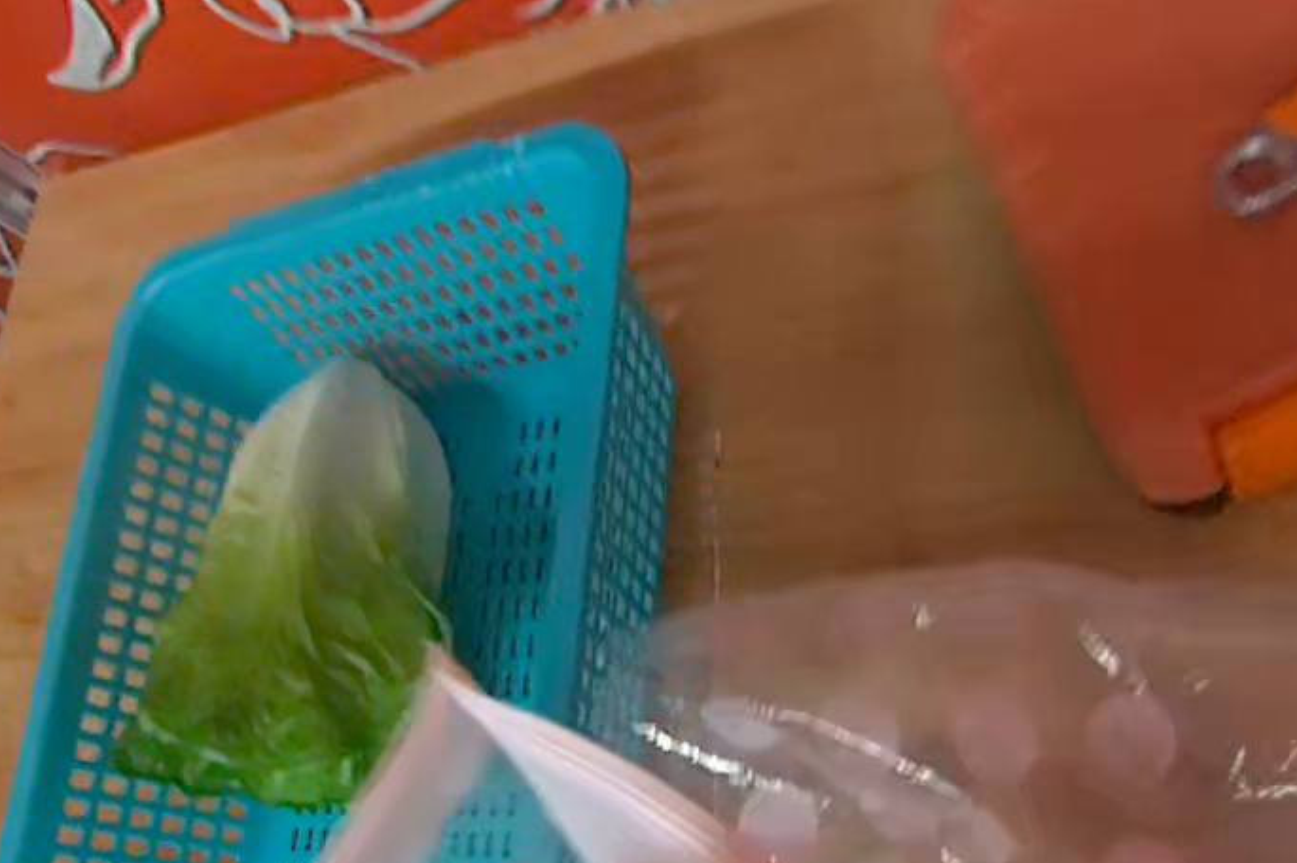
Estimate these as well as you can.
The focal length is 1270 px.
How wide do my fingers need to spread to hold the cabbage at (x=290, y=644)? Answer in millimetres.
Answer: 100 mm
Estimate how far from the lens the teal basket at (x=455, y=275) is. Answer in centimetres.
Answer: 50.9 cm
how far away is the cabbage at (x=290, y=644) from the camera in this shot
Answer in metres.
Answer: 0.475 m
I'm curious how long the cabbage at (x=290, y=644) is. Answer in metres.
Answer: 0.165 m
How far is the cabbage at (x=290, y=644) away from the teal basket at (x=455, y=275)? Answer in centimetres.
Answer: 15.2 cm
